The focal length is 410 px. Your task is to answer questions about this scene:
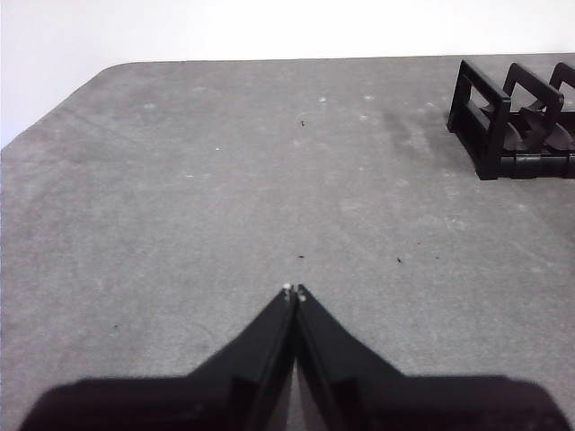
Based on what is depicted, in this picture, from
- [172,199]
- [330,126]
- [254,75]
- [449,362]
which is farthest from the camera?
[254,75]

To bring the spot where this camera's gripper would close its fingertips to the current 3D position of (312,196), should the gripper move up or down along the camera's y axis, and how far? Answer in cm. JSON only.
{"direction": "up", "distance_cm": 4.6}

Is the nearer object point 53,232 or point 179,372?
point 179,372

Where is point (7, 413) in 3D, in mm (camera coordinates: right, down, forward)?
(-156, 108, 220)

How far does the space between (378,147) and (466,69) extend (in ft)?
0.395

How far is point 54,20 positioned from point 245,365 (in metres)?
0.822

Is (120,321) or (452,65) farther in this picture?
(452,65)

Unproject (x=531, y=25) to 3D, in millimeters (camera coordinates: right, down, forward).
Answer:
(412, -332, 710)

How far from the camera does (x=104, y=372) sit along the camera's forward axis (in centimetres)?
23.9

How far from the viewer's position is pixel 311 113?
536mm

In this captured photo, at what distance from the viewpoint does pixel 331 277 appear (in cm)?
29.4

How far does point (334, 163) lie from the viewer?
0.428 m

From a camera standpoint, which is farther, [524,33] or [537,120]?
[524,33]

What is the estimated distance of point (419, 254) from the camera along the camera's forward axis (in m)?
0.311

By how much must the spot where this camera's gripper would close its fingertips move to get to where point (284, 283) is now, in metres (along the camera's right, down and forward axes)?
(-0.007, 0.021, 0.158)

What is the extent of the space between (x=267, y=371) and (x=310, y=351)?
0.044ft

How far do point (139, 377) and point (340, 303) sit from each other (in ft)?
0.429

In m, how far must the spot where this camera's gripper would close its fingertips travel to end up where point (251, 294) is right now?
0.157

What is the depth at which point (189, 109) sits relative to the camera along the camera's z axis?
55.8 centimetres

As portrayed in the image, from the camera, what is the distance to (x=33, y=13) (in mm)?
690

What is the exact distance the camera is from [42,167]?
441 mm

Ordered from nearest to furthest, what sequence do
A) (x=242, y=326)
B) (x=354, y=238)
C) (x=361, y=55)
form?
1. (x=242, y=326)
2. (x=354, y=238)
3. (x=361, y=55)

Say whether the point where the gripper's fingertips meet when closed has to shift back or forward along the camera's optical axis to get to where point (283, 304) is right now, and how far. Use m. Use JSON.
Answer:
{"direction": "back", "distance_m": 0.020}

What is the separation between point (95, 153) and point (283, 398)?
1.430 ft

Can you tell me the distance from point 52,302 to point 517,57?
0.771m

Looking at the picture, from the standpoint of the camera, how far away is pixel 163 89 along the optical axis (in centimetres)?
62.6

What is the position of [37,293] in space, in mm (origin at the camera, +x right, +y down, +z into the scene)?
(-182, 55, 291)
